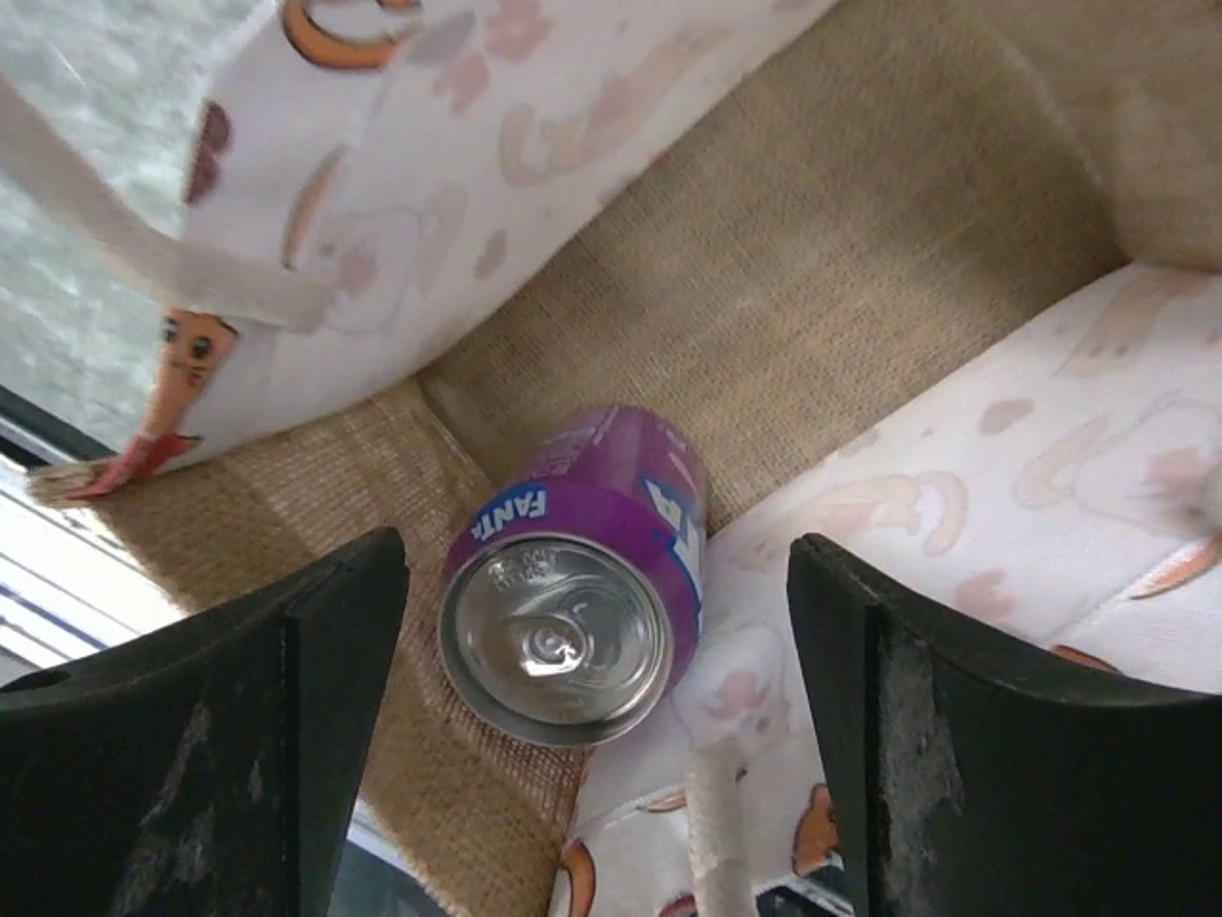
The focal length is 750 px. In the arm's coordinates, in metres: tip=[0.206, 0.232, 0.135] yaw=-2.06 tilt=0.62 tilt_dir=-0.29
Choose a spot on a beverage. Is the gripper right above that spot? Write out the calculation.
Beverage: pixel (573, 574)
Where the gripper would land: (631, 489)
Error right in the picture ≈ -0.010 m
Error up in the picture ≈ -0.013 m
Picture right, in the arm's axes = (cos(yaw), sin(yaw)) = (cos(-2.06), sin(-2.06)) = (-0.470, -0.883)
Picture up, in the arm's axes = (-sin(yaw), cos(yaw)) = (0.883, -0.470)
Move = error right × picture right + error up × picture up = -0.010 × (-0.470, -0.883) + (-0.013) × (0.883, -0.470) = (-0.007, 0.015) m
Target = tip + move = (0.206, 0.232) + (-0.007, 0.015) = (0.199, 0.247) m
Length of the move = √((-0.007)² + 0.015²) = 0.017 m
Lined up (within 0.02 m)? 0.017 < 0.02, so yes
